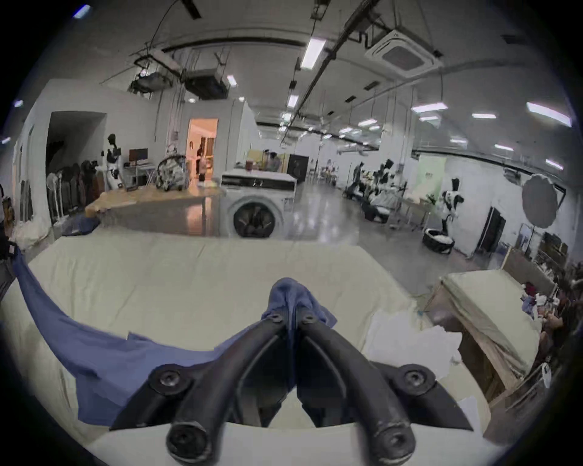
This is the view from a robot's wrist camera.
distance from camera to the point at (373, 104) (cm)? 536.3 centimeters
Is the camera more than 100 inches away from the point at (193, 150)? yes
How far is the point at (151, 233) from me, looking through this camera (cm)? 75.2 centimeters
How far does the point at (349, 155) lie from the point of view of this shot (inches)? 271.0 inches
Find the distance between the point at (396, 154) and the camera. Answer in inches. 205.3 inches
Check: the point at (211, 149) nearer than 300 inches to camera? yes
